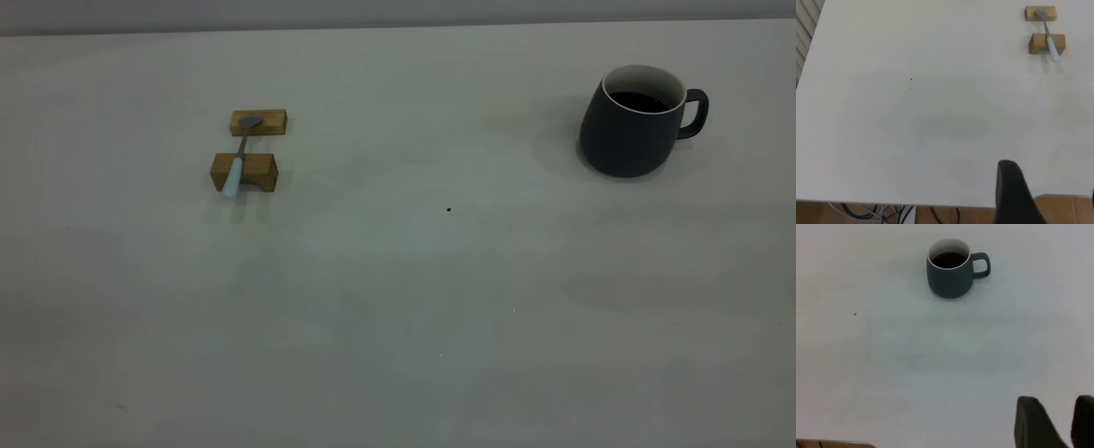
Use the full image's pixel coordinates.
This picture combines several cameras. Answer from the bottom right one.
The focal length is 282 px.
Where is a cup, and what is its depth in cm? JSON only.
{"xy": [949, 278], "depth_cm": 52.6}
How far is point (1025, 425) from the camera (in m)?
0.10
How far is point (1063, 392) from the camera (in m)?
0.48
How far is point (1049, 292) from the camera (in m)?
0.58
